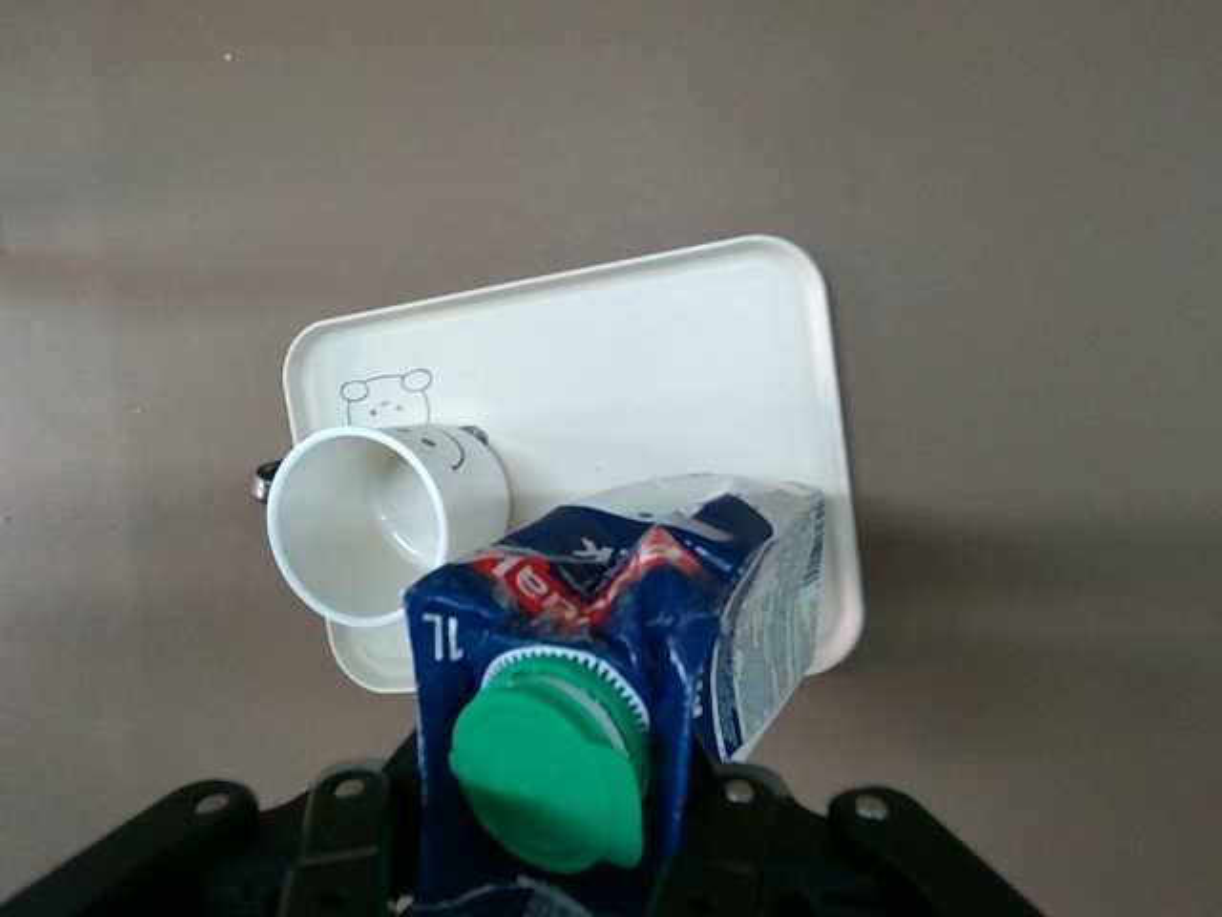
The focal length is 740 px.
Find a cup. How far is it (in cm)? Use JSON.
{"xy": [371, 507], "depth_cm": 42.2}
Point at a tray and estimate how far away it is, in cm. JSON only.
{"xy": [680, 362], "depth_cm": 38.3}
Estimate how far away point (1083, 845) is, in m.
0.36
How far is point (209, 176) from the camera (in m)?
0.45
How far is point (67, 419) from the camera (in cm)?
49.8
